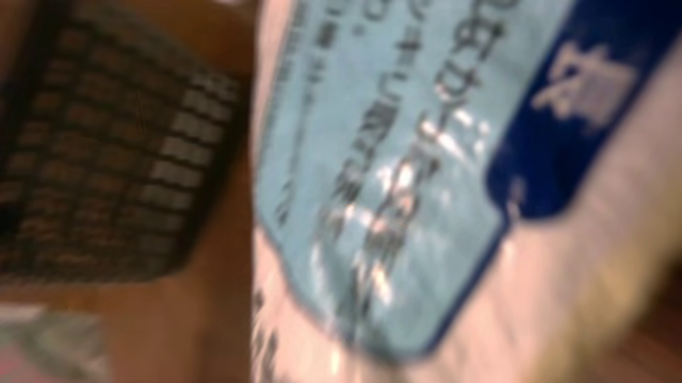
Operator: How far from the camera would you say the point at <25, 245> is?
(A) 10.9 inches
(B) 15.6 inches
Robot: B
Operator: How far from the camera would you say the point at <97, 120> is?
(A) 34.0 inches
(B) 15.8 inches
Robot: B
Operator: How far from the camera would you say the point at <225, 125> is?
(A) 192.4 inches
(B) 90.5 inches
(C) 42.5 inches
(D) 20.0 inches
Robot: D
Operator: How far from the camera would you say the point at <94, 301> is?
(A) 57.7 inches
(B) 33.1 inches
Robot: B
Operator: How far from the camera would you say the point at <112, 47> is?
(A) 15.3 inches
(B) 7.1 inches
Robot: A
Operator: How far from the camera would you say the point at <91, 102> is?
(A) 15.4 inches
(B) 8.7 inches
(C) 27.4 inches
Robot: A
